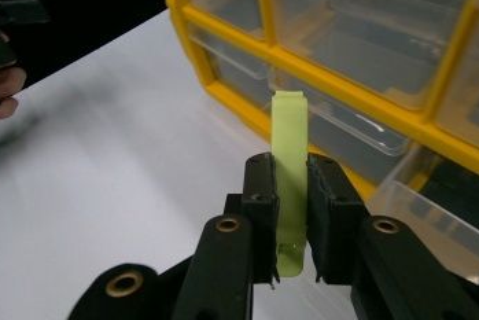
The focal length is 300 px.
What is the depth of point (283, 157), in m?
0.088
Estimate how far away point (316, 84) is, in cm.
20.6
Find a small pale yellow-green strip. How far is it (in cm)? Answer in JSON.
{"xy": [288, 100], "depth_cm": 8.7}
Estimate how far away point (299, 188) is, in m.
0.088
